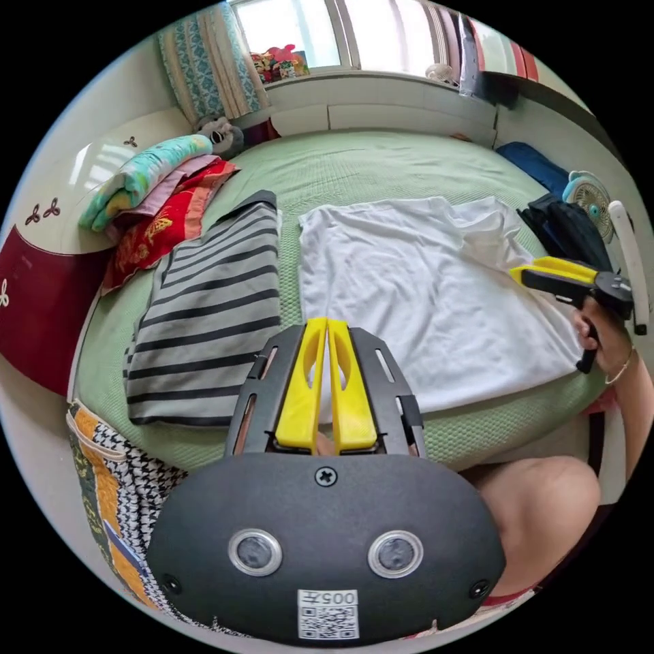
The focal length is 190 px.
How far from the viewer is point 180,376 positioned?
0.226 m

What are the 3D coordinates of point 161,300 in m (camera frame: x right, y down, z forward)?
(-0.288, -0.054, 0.250)

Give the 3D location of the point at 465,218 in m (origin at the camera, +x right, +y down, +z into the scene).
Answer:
(0.315, -0.260, 0.326)

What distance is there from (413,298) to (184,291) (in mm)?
362

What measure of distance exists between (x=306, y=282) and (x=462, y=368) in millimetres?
265

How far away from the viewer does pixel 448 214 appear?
0.332 meters

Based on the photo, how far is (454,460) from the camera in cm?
19.1

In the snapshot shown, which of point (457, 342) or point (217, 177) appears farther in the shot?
point (217, 177)

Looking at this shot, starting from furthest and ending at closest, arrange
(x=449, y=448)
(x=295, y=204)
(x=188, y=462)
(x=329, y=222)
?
(x=295, y=204) → (x=329, y=222) → (x=188, y=462) → (x=449, y=448)

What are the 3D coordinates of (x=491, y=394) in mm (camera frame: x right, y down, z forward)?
(229, 89, 201)

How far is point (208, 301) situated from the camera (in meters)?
0.253

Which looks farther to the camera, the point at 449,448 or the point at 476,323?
the point at 476,323

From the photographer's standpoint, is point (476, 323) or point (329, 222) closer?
point (476, 323)

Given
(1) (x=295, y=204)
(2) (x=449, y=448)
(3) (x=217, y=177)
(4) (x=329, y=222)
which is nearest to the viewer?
(2) (x=449, y=448)

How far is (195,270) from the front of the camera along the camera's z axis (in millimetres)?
279

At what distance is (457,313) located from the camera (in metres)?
0.254

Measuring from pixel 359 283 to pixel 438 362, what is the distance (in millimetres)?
165

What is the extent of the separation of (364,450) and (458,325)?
264 millimetres

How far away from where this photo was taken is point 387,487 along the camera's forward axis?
4.4 cm

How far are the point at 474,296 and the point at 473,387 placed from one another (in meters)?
0.150

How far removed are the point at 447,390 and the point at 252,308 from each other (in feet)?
0.943

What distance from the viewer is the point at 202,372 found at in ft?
0.761

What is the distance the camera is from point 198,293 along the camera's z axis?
249 mm
